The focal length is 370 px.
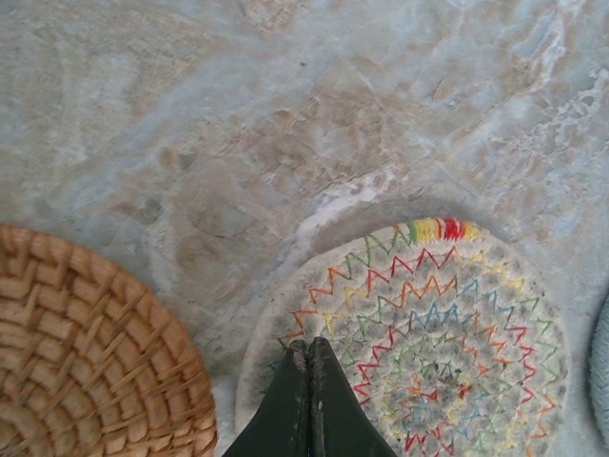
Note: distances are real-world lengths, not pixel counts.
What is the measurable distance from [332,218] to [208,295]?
3.9 centimetres

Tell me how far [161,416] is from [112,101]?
0.075 meters

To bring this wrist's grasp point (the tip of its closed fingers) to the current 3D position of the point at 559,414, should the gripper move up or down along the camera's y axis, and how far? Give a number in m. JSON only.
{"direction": "down", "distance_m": 0.027}

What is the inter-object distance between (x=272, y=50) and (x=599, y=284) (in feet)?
0.455

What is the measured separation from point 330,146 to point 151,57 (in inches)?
1.92

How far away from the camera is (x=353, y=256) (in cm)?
9.9

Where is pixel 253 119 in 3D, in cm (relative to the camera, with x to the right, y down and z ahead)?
(-1.3, -2.8, 9.5)

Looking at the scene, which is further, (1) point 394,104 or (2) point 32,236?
(1) point 394,104

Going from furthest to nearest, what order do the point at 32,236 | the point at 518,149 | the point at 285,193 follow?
the point at 518,149 → the point at 285,193 → the point at 32,236

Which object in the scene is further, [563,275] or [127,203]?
[563,275]

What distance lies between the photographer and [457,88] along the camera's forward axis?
0.365 ft

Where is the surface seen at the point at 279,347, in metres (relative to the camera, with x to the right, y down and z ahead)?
(-0.006, 0.030, 0.097)

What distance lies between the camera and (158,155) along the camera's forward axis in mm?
89

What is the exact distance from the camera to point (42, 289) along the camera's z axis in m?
0.080

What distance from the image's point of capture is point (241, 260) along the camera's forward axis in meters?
0.097

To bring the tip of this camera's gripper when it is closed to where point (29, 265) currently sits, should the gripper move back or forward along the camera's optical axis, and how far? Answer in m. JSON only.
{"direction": "back", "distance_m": 0.017}

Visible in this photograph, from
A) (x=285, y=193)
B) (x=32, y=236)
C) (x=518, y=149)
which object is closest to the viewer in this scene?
(x=32, y=236)

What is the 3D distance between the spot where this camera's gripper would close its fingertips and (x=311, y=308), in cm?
1.3

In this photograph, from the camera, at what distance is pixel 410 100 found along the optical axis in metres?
0.107

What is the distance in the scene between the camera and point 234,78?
93 mm

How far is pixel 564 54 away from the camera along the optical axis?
12.2 centimetres

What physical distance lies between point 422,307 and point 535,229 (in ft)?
0.177

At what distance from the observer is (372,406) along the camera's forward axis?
10.2 cm

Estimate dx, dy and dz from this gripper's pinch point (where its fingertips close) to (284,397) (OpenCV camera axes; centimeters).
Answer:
(-0.5, -0.4, -3.0)

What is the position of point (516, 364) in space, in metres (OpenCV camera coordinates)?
(0.066, 0.041, 0.114)

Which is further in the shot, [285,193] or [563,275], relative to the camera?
[563,275]

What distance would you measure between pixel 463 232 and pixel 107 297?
0.093 m
